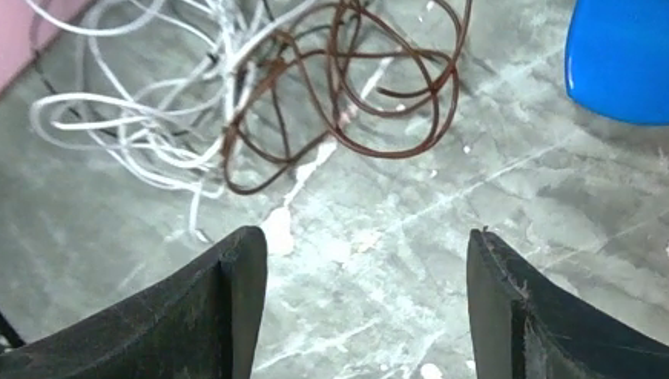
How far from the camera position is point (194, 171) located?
0.28 m

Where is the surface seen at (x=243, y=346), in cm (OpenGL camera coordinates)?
(-1.7, -2.9, -12.7)

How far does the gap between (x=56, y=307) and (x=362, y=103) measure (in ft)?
0.58

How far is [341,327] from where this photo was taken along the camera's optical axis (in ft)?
0.84

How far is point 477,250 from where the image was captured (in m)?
0.13

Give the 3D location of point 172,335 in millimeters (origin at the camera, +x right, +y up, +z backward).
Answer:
(-21, -19, -90)

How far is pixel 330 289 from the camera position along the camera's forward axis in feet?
0.84

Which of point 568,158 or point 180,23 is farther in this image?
point 180,23

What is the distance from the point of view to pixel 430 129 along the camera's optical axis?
0.24 m

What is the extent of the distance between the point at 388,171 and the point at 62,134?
0.523 ft

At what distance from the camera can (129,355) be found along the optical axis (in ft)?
0.27

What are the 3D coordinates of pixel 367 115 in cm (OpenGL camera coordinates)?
(1.2, 2.7, -24.6)

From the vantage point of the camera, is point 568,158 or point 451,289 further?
point 451,289

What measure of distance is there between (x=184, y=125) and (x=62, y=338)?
0.655 feet

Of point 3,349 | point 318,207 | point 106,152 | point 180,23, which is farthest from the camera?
point 3,349

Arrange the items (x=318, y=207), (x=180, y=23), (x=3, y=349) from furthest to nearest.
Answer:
(x=3, y=349) > (x=180, y=23) > (x=318, y=207)

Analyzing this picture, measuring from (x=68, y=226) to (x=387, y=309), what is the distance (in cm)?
15.6

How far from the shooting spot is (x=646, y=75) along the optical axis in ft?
0.61

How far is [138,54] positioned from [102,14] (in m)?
0.03

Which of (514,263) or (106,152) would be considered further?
(106,152)

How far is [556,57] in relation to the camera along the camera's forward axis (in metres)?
0.21

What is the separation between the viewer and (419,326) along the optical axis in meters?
0.24

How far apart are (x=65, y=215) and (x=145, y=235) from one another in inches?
1.79
